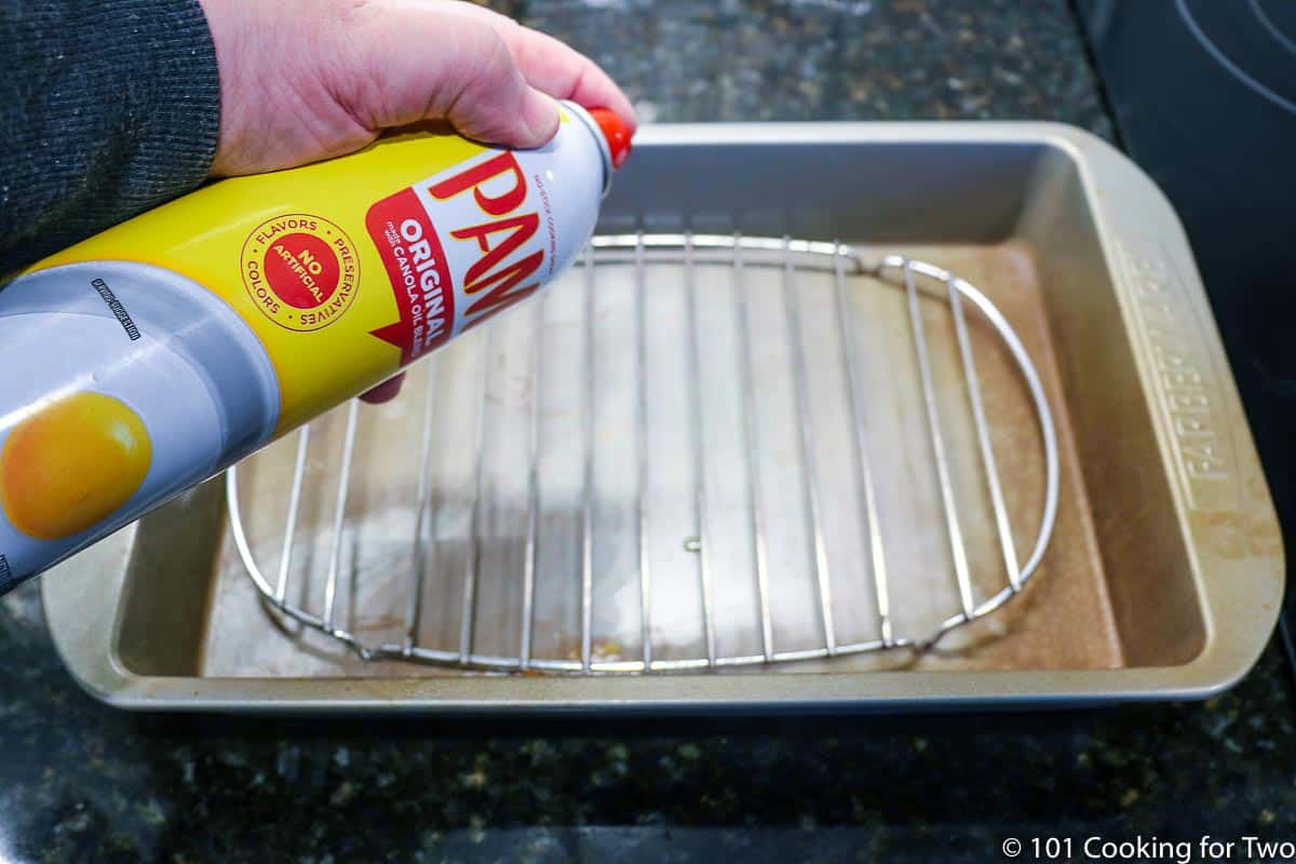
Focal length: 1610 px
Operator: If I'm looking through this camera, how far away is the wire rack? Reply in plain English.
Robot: The estimated depth of the wire rack from the camera is 20.1 inches.
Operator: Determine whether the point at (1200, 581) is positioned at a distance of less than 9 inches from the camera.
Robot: No
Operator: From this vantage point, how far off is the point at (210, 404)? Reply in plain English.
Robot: The depth of the point at (210, 404) is 14.3 inches.
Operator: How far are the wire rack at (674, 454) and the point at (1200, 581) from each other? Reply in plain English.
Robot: The wire rack at (674, 454) and the point at (1200, 581) sit about 6.4 inches from each other.
